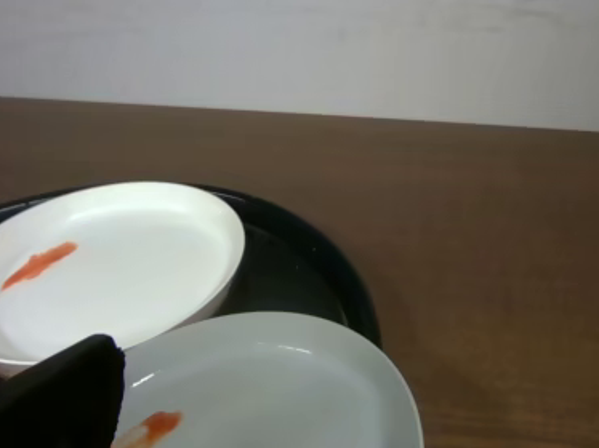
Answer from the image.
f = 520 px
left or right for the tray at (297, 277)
left
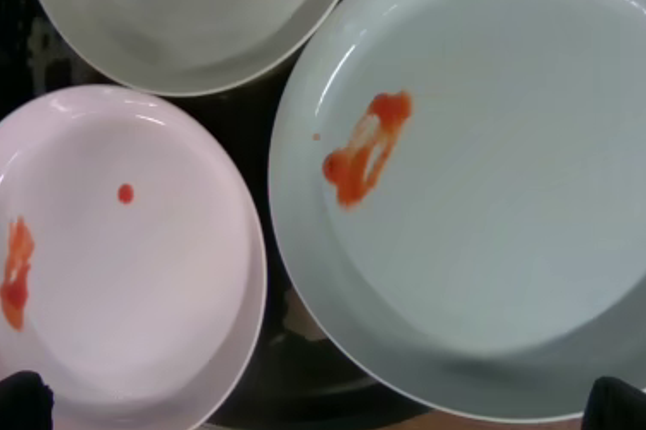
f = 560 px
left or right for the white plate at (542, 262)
right
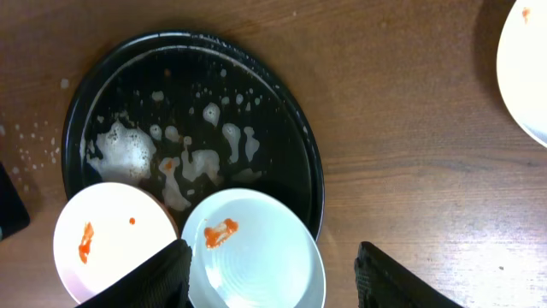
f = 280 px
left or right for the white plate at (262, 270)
left
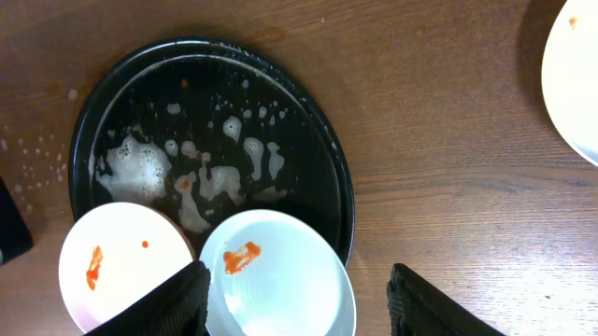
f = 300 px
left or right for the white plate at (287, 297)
left
